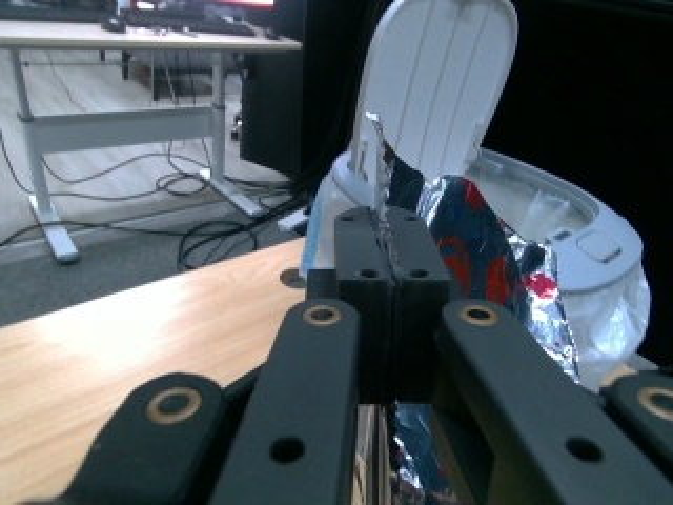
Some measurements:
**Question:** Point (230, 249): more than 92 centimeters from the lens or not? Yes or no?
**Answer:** Yes.

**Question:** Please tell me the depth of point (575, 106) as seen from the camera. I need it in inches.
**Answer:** Maybe 43 inches.

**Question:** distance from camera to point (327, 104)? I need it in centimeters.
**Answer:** Close to 188 centimeters.

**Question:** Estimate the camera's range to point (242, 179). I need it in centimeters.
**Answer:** About 230 centimeters.

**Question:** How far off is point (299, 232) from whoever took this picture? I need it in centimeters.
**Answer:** It's about 195 centimeters away.

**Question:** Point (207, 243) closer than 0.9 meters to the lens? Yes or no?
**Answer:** No.

